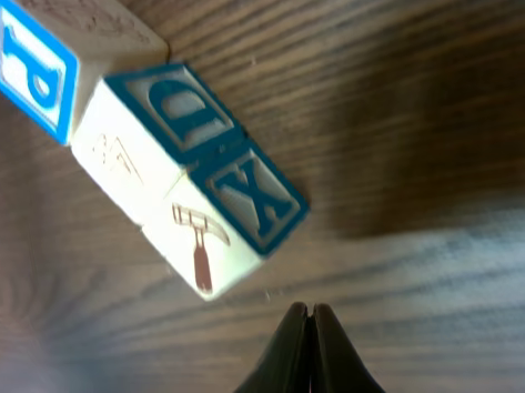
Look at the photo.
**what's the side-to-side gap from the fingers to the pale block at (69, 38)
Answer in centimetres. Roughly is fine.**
left: 6 cm

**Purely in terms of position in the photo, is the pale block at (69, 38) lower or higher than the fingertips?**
higher

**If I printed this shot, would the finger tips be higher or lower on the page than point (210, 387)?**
higher

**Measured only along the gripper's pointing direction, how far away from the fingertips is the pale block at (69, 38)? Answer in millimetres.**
about 24 mm

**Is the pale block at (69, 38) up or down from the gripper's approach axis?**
up

